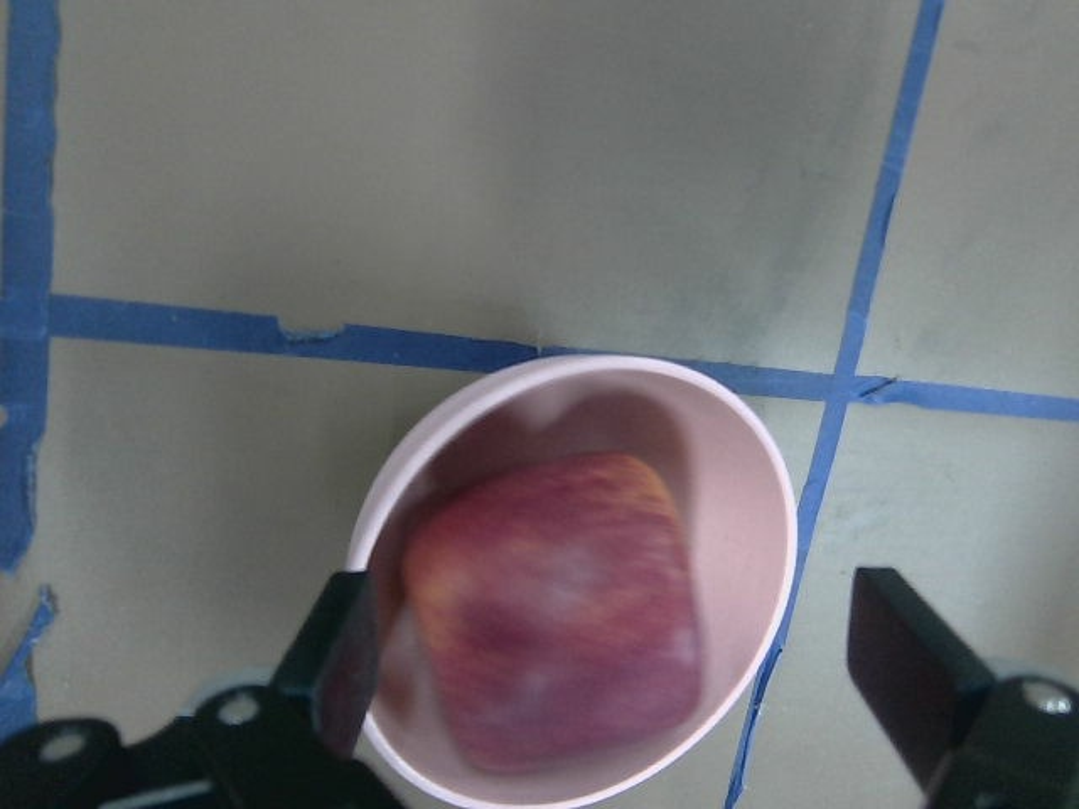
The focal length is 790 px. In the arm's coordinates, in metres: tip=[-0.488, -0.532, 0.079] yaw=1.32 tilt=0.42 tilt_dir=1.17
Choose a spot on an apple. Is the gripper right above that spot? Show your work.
Apple: at (548, 589)
Where the gripper would land: (565, 548)
Gap right in the image ~ -0.005 m
Gap up in the image ~ -0.009 m
Image right, in the arm's axes = (cos(yaw), sin(yaw)) = (cos(1.32), sin(1.32)) = (0.248, 0.969)
Image up, in the arm's axes = (-sin(yaw), cos(yaw)) = (-0.969, 0.248)
Move = gap right * image right + gap up * image up = -0.005 * (0.248, 0.969) + (-0.009) * (-0.969, 0.248) = (0.007, -0.007) m
New position = tip + move = (-0.488, -0.532) + (0.007, -0.007) = (-0.481, -0.539) m
Length of the move = sqrt(0.007**2 + (-0.007)**2) = 0.010 m
Lined up (within 0.02 m)? 0.010 < 0.02, so yes
